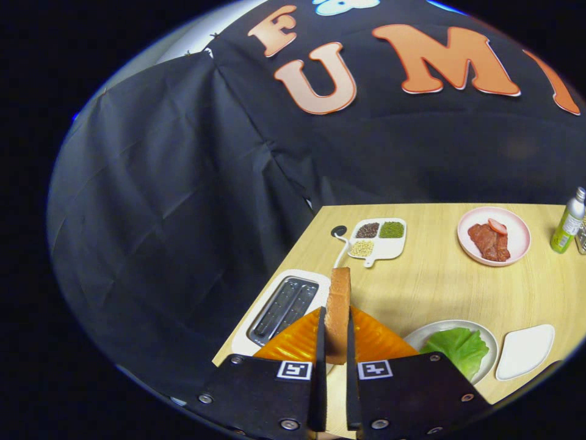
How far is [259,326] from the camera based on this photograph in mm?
267

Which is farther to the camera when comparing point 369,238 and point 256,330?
point 369,238

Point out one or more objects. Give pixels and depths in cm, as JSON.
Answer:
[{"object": "white toaster", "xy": [283, 305], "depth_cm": 28.1}, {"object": "white plate", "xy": [484, 332], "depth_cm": 15.5}, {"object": "leafy greens", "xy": [459, 348], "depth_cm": 16.4}, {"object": "wooden table", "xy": [429, 282], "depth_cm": 33.5}]

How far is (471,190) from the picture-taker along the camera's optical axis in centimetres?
46.8

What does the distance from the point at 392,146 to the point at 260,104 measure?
64.1cm

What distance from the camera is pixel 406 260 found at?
0.416 meters

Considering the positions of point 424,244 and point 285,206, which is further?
point 285,206

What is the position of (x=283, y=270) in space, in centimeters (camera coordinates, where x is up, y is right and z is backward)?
(-17.9, -3.4, -61.1)

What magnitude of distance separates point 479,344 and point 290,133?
40.98 inches

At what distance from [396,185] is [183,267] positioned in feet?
3.162

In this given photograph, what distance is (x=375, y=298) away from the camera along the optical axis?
14.97 inches

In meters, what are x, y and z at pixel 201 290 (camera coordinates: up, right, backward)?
(-0.349, -0.431, -0.791)

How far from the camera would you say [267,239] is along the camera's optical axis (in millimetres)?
1034

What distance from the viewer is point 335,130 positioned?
699mm

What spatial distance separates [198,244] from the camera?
0.805 metres

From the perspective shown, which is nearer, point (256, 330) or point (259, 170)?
point (256, 330)

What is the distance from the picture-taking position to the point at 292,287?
0.307m

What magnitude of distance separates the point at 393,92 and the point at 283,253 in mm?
984
